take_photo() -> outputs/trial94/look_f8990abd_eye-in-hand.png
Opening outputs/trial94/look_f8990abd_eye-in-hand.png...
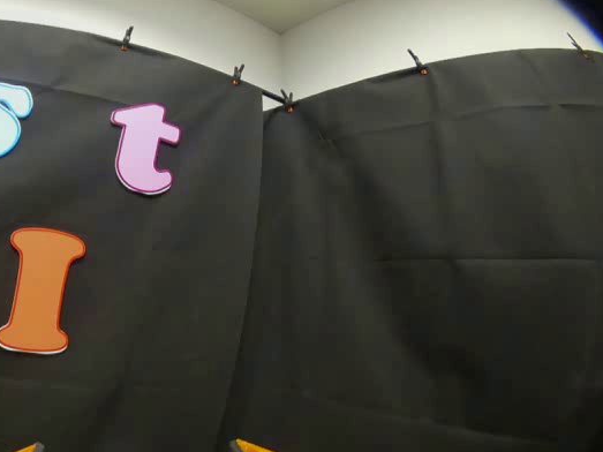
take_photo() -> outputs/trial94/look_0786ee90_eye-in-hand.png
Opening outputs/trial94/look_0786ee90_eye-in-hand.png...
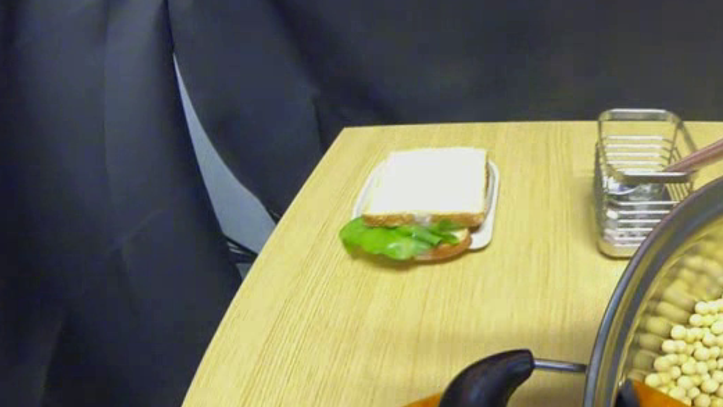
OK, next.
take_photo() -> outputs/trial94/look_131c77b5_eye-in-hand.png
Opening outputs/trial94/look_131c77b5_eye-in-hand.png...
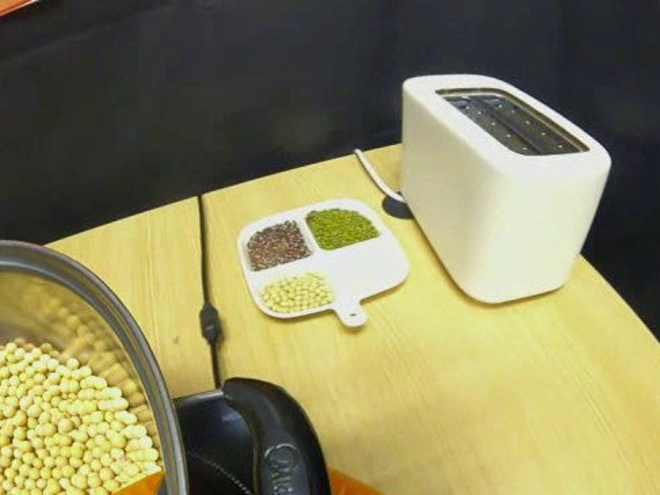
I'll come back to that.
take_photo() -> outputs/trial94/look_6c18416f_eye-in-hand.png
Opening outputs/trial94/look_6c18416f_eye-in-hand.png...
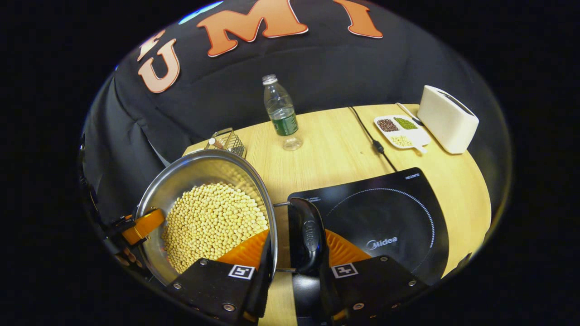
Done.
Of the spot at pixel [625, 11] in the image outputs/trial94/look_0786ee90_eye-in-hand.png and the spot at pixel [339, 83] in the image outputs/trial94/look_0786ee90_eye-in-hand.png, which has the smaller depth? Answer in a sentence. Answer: In the depth comparison of the spot at pixel [625, 11] in the image outputs/trial94/look_0786ee90_eye-in-hand.png and the spot at pixel [339, 83] in the image outputs/trial94/look_0786ee90_eye-in-hand.png, the closer one is the spot at pixel [625, 11] in the image outputs/trial94/look_0786ee90_eye-in-hand.png.
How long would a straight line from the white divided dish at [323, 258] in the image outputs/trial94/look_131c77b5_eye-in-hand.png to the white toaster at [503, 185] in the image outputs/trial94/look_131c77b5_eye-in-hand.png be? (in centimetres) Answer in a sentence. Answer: The straight-line distance between the white divided dish at [323, 258] in the image outputs/trial94/look_131c77b5_eye-in-hand.png and the white toaster at [503, 185] in the image outputs/trial94/look_131c77b5_eye-in-hand.png is 19.4 cm.
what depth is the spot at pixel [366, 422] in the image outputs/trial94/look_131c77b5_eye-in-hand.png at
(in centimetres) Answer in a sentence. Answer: Along the camera's viewing axis, the spot at pixel [366, 422] in the image outputs/trial94/look_131c77b5_eye-in-hand.png is 29.4 cm out.
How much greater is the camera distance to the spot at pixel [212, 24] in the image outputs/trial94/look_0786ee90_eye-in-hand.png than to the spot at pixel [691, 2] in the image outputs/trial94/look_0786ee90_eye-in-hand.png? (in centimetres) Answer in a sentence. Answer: The spot at pixel [212, 24] in the image outputs/trial94/look_0786ee90_eye-in-hand.png sits deeper in the scene than the spot at pixel [691, 2] in the image outputs/trial94/look_0786ee90_eye-in-hand.png, by 24.1 cm.
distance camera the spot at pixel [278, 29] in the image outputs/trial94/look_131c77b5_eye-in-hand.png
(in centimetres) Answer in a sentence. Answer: The picture puts the spot at pixel [278, 29] in the image outputs/trial94/look_131c77b5_eye-in-hand.png at a depth of 48.7 cm.
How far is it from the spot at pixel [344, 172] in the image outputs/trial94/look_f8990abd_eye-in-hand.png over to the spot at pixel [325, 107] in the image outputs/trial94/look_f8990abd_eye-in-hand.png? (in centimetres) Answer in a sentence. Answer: The actual distance between the spot at pixel [344, 172] in the image outputs/trial94/look_f8990abd_eye-in-hand.png and the spot at pixel [325, 107] in the image outputs/trial94/look_f8990abd_eye-in-hand.png is close to 19.2 cm.
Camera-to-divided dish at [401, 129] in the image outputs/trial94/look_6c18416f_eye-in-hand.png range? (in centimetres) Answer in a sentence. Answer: Looking through the camera, the divided dish at [401, 129] in the image outputs/trial94/look_6c18416f_eye-in-hand.png is about 29.2 cm away.
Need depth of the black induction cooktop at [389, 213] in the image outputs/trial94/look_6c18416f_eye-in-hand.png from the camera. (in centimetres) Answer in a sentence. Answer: The scene depth at the black induction cooktop at [389, 213] in the image outputs/trial94/look_6c18416f_eye-in-hand.png is 14.3 cm.
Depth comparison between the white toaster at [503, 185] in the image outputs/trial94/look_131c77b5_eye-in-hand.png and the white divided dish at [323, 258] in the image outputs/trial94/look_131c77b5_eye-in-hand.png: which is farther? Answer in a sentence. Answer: Of the white toaster at [503, 185] in the image outputs/trial94/look_131c77b5_eye-in-hand.png and the white divided dish at [323, 258] in the image outputs/trial94/look_131c77b5_eye-in-hand.png, the one farther from the camera is the white divided dish.
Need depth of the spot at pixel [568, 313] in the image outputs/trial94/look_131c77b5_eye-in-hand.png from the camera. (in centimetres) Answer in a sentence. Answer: The distance between the lens and the spot at pixel [568, 313] in the image outputs/trial94/look_131c77b5_eye-in-hand.png is 35.5 cm.
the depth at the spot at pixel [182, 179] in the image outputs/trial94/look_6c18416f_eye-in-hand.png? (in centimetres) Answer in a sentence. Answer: The estimated depth of the spot at pixel [182, 179] in the image outputs/trial94/look_6c18416f_eye-in-hand.png from the camera is 20.5 cm.
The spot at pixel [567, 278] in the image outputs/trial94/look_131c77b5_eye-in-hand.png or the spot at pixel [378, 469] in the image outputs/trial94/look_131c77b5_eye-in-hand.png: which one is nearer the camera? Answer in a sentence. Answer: Of the spot at pixel [567, 278] in the image outputs/trial94/look_131c77b5_eye-in-hand.png and the spot at pixel [378, 469] in the image outputs/trial94/look_131c77b5_eye-in-hand.png, the shallower in depth is the spot at pixel [378, 469] in the image outputs/trial94/look_131c77b5_eye-in-hand.png.
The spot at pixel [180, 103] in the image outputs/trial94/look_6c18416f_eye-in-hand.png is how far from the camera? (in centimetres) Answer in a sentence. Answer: By my estimate, the spot at pixel [180, 103] in the image outputs/trial94/look_6c18416f_eye-in-hand.png is 38.6 cm from the camera.
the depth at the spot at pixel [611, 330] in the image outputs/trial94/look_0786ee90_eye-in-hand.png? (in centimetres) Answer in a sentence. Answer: The distance from the camera to the spot at pixel [611, 330] in the image outputs/trial94/look_0786ee90_eye-in-hand.png is 10.8 cm.
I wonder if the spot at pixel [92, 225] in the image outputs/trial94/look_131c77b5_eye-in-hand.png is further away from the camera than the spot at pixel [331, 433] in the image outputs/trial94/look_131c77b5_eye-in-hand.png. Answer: yes
